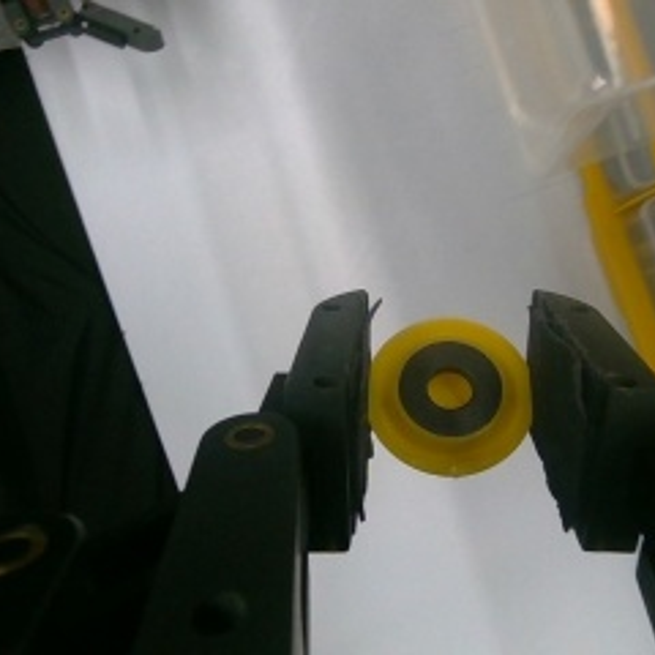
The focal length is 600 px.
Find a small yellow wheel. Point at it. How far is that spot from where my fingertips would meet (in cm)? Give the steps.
Where the fingertips would meet: at (449, 361), depth ≈ 11.2 cm
Small yellow wheel: at (451, 448), depth ≈ 8.8 cm
Ahead = object depth - fingertip depth = 8.8 - 11.2 = -2.4 cm
Right of the fingertips ≈ -0.2 cm
Down from the fingertips ≈ 1.2 cm
Total distance = sqrt(ahead^2 + right^2 + down^2) = sqrt((-2.4)^2 + (-0.2)^2 + 1.2^2) = 2.7 cm
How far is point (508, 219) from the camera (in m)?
0.403
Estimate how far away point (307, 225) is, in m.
0.404
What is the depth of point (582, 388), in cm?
7.8
